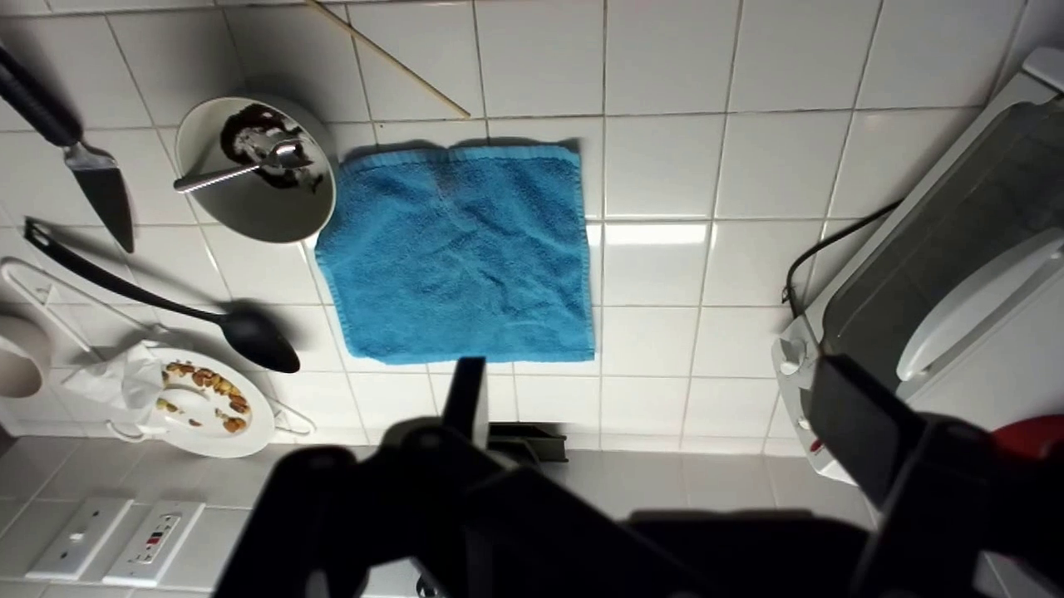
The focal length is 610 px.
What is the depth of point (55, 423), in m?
0.93
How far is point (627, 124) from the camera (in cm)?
57.6
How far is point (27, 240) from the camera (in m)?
0.69
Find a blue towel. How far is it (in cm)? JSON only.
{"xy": [452, 250], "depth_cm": 66.8}
